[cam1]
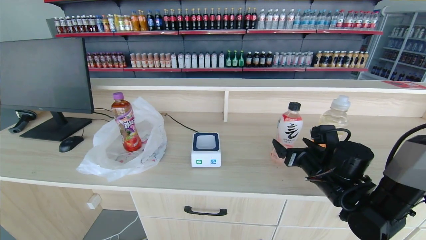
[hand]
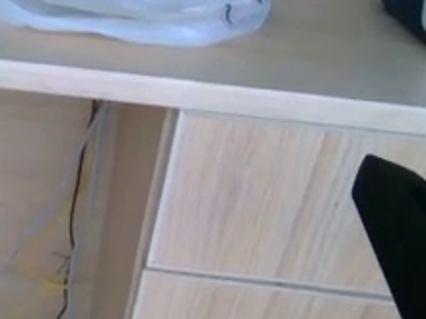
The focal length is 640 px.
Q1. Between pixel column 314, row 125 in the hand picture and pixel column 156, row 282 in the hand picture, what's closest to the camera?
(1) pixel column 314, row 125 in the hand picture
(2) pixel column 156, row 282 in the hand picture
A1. 1

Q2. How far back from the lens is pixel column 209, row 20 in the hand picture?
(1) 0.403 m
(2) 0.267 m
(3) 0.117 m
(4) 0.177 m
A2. 1

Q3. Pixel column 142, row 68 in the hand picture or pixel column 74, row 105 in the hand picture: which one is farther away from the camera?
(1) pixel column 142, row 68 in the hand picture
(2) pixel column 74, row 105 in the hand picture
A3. 2

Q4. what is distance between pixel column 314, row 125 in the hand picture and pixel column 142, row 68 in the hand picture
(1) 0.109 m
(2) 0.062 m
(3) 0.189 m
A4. 1

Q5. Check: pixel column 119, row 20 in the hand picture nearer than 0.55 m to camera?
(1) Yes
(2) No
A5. 1

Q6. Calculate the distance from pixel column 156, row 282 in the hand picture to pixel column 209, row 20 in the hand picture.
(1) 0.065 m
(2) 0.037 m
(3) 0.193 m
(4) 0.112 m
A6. 3

